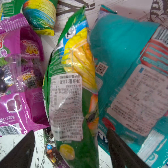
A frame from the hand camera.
Right now, the green foil snack packet at (x=69, y=94) is 40 millimetres from the gripper tips.
